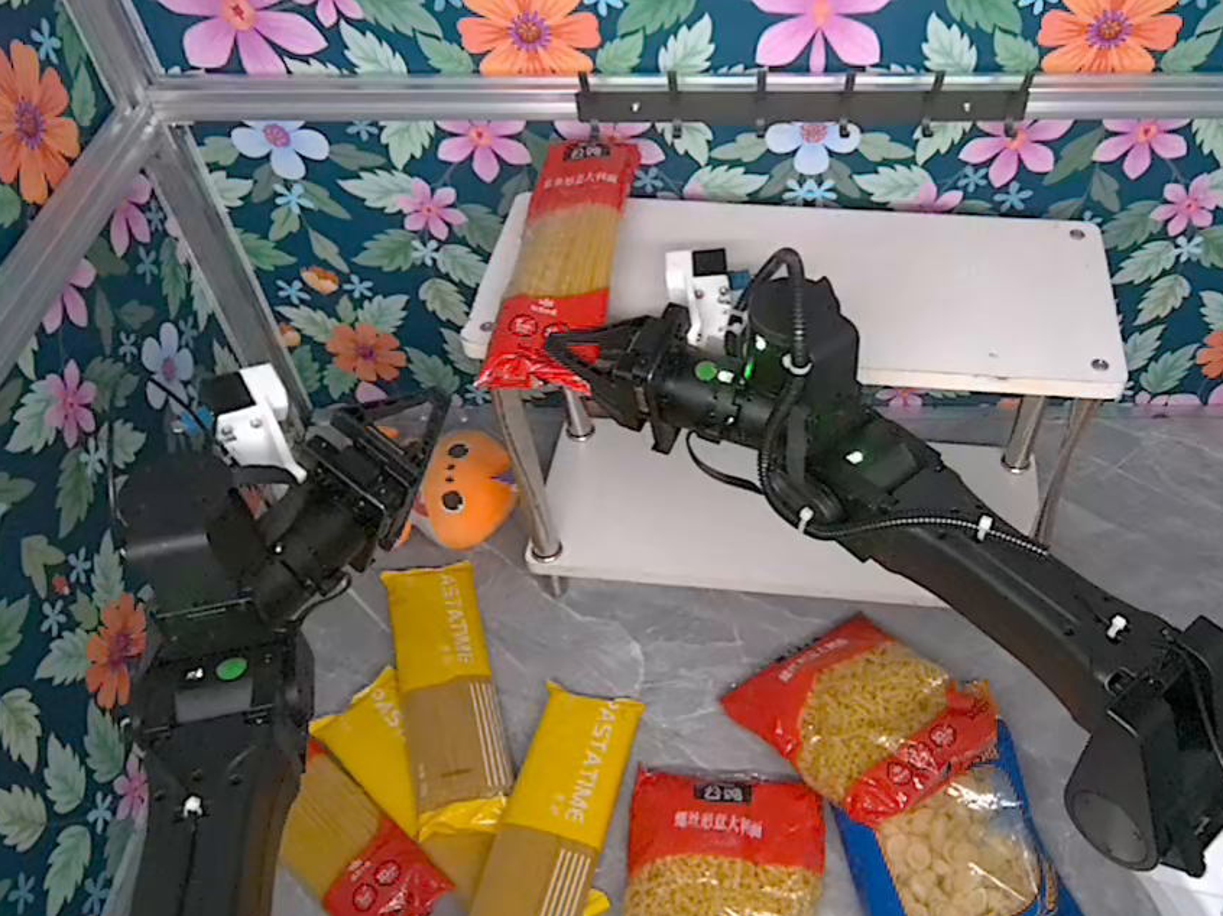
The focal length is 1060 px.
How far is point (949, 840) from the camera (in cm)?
87.5
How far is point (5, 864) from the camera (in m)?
0.820
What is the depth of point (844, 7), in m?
0.896
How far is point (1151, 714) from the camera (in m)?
0.546
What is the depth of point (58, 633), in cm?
88.1
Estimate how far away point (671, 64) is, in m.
0.941
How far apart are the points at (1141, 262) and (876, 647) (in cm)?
51.1
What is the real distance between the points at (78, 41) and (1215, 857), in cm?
105.8
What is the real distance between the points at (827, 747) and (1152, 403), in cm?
64.3
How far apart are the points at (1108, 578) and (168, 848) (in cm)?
88.1
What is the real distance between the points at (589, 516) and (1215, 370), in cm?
73.7
